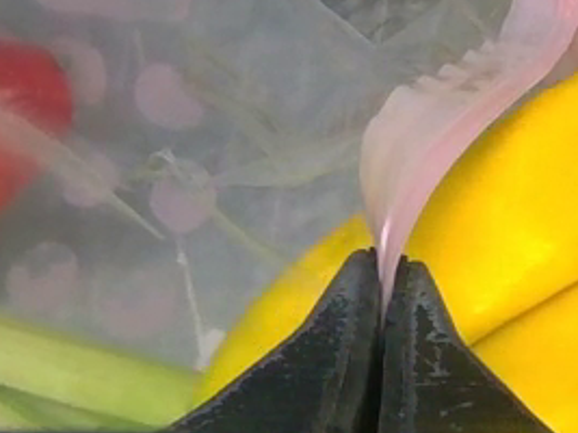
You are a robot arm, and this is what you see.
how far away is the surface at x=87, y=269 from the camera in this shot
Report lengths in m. 0.417 m
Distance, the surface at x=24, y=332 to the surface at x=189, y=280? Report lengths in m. 0.109 m
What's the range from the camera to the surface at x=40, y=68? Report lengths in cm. 40.8 cm
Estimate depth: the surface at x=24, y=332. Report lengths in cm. 33.0 cm
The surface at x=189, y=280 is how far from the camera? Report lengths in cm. 43.0 cm
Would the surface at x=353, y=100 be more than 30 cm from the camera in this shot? yes
